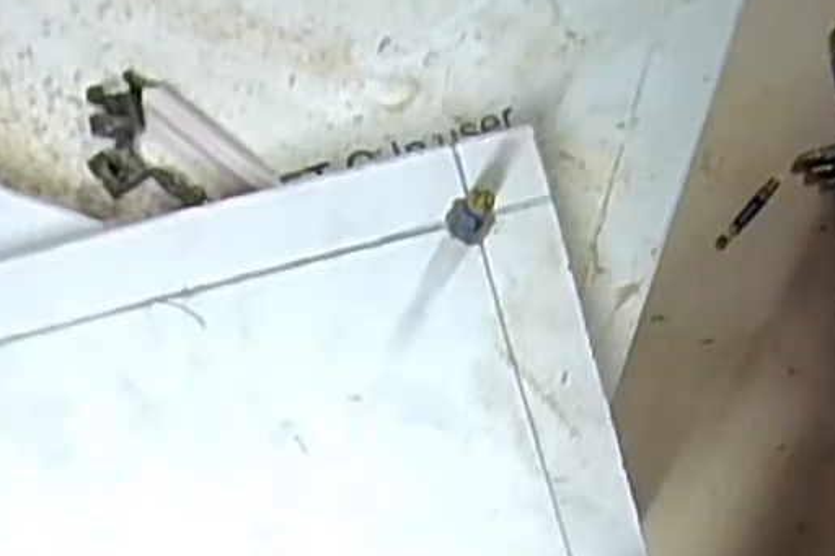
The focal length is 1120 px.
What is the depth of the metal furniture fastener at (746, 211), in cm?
54.9
